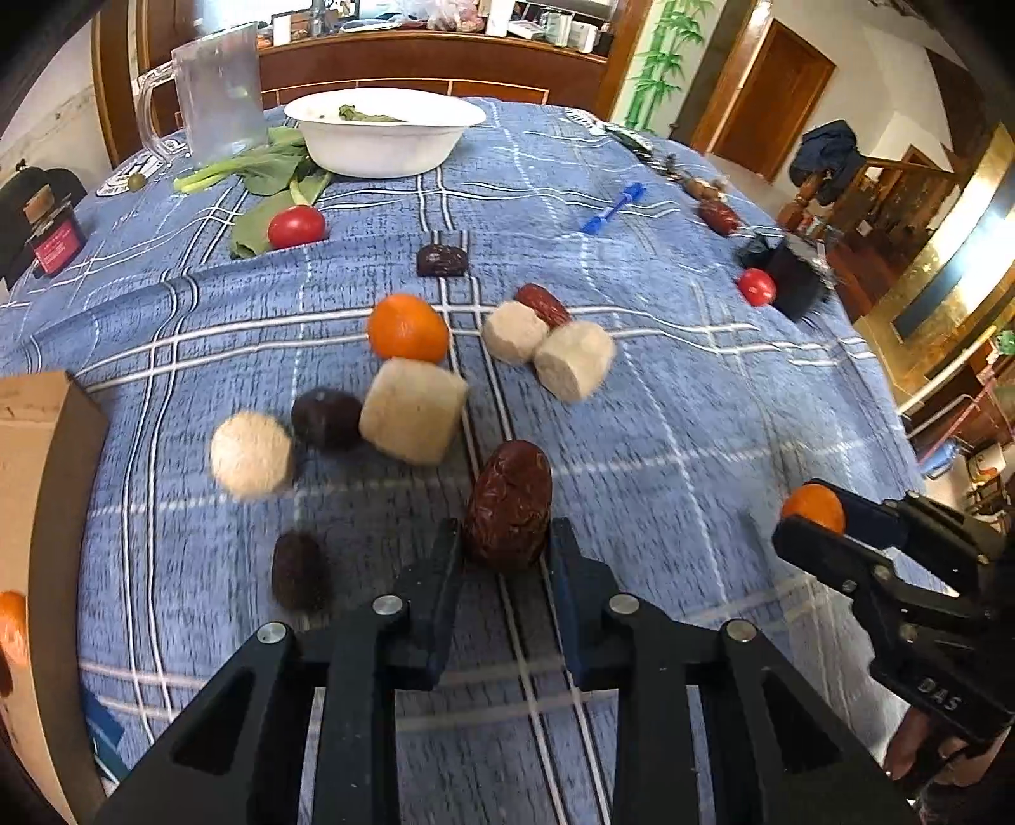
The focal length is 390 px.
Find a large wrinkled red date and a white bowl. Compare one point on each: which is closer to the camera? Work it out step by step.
Large wrinkled red date: pixel (509, 502), depth ≈ 11.3 cm
White bowl: pixel (384, 137), depth ≈ 18.9 cm
Comparison: 11.3 < 18.9
Closer: large wrinkled red date
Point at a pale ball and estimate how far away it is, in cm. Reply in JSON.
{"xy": [251, 454], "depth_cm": 10.8}
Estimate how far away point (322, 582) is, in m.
0.108
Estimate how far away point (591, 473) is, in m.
0.151
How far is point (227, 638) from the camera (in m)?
0.094
